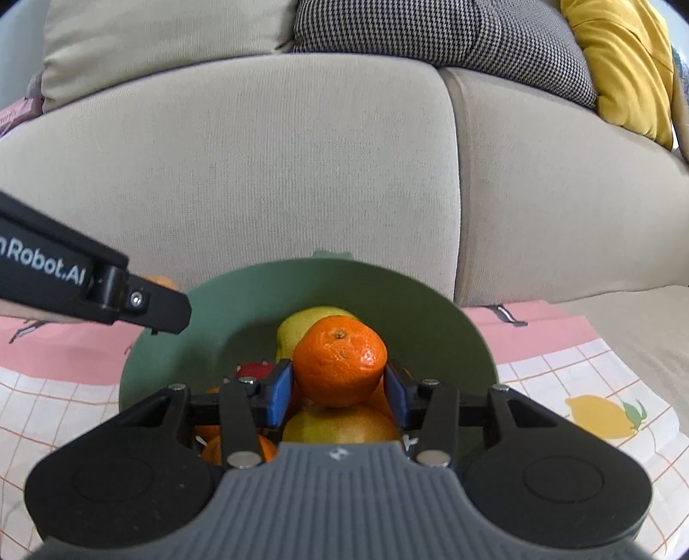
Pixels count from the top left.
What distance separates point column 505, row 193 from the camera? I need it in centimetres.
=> Maybe 33.5 cm.
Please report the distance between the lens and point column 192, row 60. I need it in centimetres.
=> Somewhere near 30.5 cm.
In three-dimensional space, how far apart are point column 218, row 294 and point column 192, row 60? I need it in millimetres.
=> Estimated: 323 mm.
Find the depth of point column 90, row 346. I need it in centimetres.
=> 25.5 cm from the camera.
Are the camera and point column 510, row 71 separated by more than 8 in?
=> yes
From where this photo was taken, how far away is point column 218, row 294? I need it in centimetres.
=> 21.7 cm.
